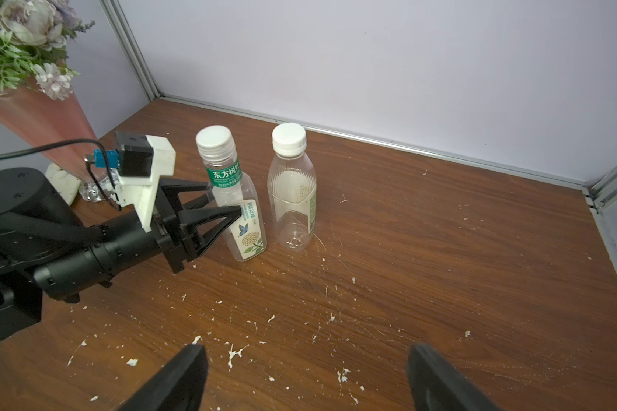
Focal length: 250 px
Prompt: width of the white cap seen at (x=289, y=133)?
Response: approximately 4.0 centimetres

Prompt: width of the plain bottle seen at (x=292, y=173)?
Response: approximately 6.8 centimetres

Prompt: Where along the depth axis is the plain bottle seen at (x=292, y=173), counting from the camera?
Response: approximately 31.6 centimetres

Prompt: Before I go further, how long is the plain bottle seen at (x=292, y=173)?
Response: approximately 19.5 centimetres

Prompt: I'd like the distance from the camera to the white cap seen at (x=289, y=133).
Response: approximately 30.1 centimetres

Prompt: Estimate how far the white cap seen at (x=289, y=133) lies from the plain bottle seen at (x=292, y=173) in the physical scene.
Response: approximately 4.5 centimetres

